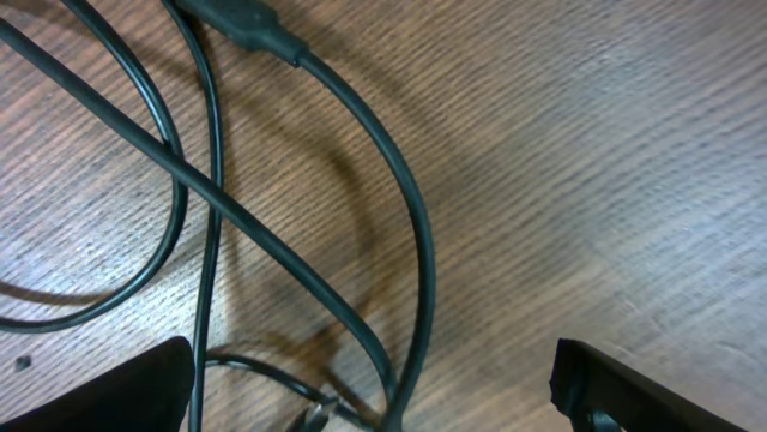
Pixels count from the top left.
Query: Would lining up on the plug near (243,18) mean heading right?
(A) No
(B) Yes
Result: (A)
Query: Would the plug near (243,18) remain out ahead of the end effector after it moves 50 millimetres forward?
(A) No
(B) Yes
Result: (A)
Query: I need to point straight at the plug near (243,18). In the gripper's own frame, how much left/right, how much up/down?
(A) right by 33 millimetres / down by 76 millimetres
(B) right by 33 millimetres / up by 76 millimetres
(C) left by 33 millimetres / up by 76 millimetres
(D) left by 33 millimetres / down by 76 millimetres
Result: (C)
